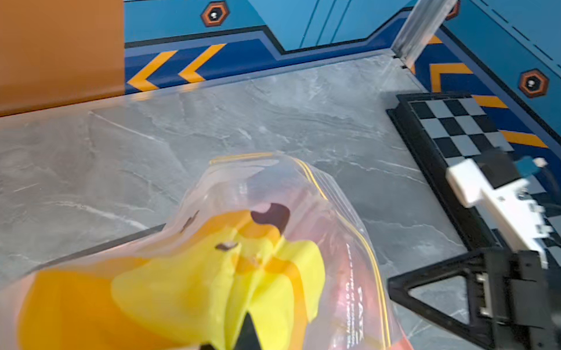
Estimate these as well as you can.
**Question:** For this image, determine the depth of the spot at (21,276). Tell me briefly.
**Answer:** About 0.396 m from the camera.

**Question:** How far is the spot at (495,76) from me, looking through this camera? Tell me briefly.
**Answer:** Maybe 0.723 m.

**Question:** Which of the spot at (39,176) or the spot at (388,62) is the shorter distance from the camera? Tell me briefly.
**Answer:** Should be the spot at (39,176).

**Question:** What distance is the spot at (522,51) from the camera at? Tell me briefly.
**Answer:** 0.674 m from the camera.

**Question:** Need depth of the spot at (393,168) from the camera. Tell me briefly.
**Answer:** Around 0.631 m.

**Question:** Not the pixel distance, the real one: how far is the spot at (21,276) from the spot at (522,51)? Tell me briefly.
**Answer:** About 0.778 m.

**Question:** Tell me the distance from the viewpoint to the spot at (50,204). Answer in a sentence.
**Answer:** It's roughly 0.442 m from the lens.

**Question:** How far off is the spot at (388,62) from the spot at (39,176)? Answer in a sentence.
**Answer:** I get 0.637 m.

